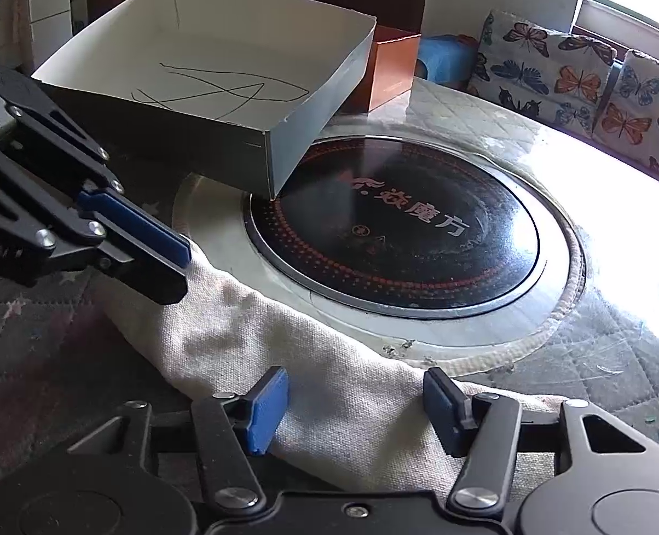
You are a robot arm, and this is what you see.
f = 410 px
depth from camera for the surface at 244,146 It's 242 millimetres away.
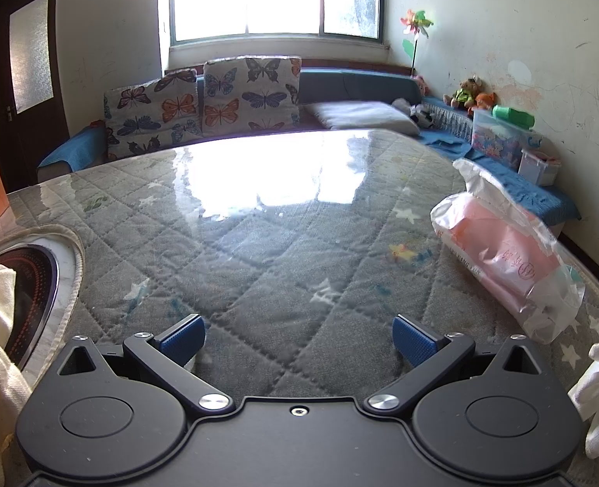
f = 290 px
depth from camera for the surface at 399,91 It's 1975 millimetres away.
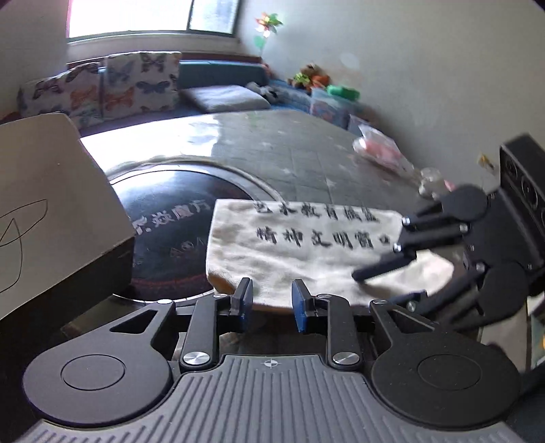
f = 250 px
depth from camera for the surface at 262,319 It's 192 millimetres away.
